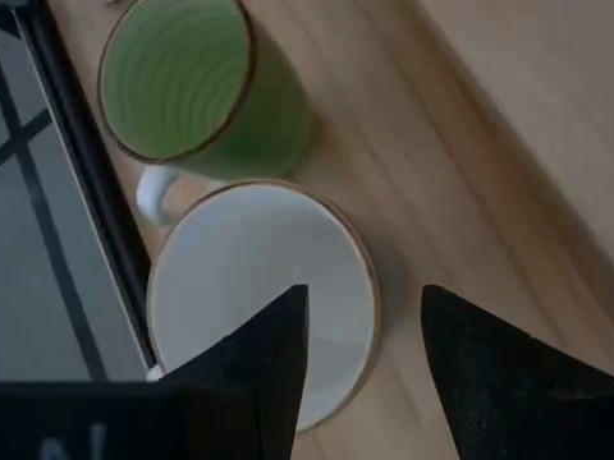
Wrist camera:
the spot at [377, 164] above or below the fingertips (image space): Above
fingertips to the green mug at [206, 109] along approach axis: 0.09 m
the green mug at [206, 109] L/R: Left
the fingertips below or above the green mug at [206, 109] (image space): Below
